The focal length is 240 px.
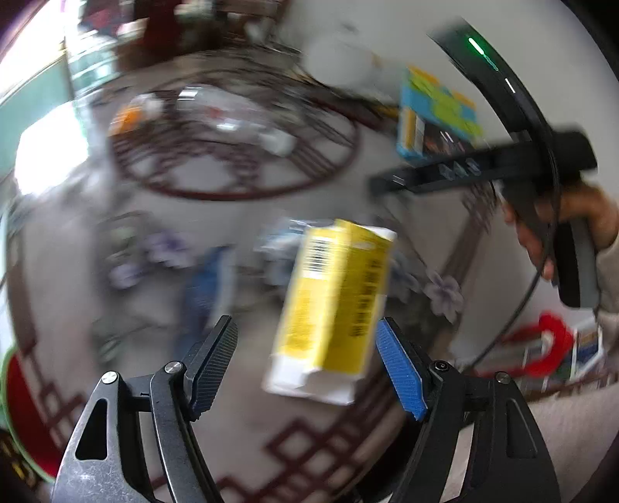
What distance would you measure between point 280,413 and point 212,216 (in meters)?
0.202

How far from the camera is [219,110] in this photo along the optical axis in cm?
24.5

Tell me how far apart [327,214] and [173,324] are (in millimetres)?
203

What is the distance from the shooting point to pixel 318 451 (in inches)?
6.15

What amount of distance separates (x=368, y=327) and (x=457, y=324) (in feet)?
0.615

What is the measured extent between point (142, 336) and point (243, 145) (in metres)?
0.268

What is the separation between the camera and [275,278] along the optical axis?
224 millimetres

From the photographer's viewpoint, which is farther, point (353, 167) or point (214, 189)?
point (353, 167)

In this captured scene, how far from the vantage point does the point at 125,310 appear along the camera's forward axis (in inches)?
6.63

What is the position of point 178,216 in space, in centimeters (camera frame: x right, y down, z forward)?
(-13.6, -4.0, 22.6)

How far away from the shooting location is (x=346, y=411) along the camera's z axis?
18.0 cm

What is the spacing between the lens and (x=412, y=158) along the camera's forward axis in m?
0.354

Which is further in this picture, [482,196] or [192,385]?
[482,196]

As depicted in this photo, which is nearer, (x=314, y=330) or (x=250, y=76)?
(x=314, y=330)

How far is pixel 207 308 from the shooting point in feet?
0.635

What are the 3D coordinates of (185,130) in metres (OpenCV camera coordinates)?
(-0.181, -0.187, 0.289)

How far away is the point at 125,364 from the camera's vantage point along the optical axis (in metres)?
0.147
